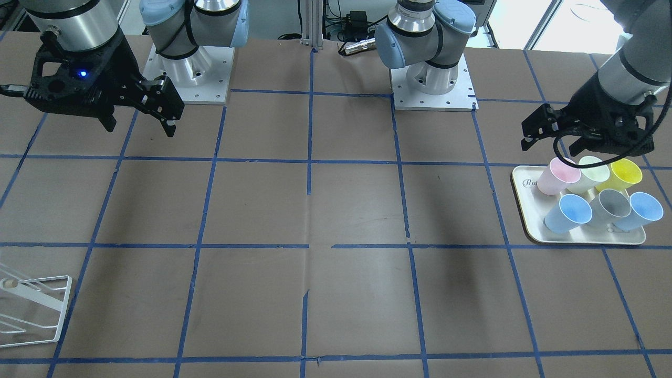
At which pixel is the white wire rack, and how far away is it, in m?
(32, 310), 0.743 m
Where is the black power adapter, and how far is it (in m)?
(356, 24), 2.224 m
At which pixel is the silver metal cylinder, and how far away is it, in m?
(365, 44), 1.175 m
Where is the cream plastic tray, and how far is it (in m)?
(532, 205), 0.936 m
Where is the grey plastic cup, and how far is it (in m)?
(608, 207), 0.884 m
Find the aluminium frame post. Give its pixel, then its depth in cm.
(311, 10), 108.9 cm
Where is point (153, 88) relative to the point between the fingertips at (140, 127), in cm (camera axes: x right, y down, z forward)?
6.4, -3.5, -9.0
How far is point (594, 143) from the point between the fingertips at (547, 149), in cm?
17.3
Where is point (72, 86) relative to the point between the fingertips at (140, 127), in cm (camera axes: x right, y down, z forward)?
2.3, -1.3, -17.7
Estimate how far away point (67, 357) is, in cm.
71.4
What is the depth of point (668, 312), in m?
0.81
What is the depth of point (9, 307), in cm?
74.9
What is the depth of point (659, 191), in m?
0.97
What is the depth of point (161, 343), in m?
0.74
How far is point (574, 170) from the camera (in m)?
0.91
